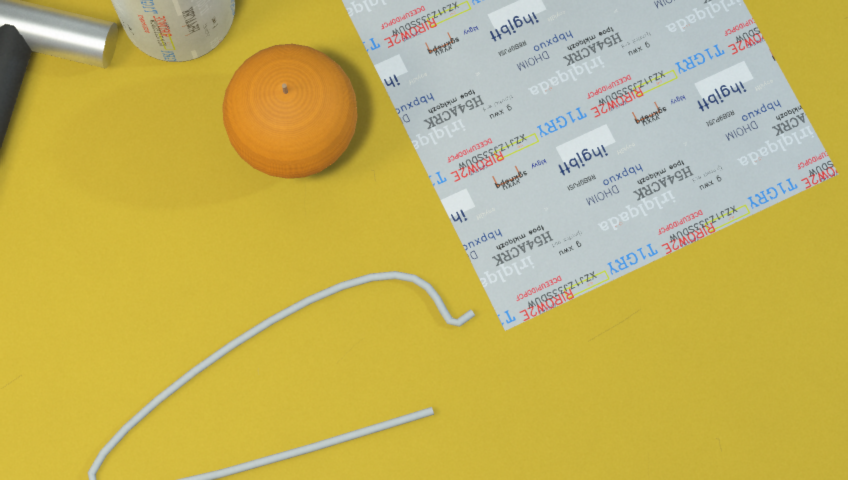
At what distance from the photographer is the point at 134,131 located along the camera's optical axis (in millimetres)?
1022

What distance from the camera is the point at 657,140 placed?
3.349 feet

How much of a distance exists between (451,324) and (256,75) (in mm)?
174

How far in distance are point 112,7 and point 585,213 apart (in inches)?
11.73

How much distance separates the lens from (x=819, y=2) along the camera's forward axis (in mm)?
1041

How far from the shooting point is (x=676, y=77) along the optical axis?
3.379 feet

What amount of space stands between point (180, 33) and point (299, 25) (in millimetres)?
82

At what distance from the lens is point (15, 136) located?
102.1 centimetres

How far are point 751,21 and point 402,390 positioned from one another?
0.966ft

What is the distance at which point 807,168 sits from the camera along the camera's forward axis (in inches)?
40.04

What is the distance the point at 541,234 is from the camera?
1008 millimetres

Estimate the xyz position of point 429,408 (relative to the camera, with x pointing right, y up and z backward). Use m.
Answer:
(0.003, -0.092, -0.981)

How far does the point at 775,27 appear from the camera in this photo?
3.404ft

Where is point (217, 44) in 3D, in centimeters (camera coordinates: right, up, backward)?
(-11.8, 11.2, -102.8)

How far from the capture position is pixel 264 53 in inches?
38.31

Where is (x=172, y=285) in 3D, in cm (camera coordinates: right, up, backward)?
(-14.0, -2.5, -100.1)

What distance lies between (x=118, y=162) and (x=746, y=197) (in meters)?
0.356

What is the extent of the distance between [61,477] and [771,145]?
437 millimetres
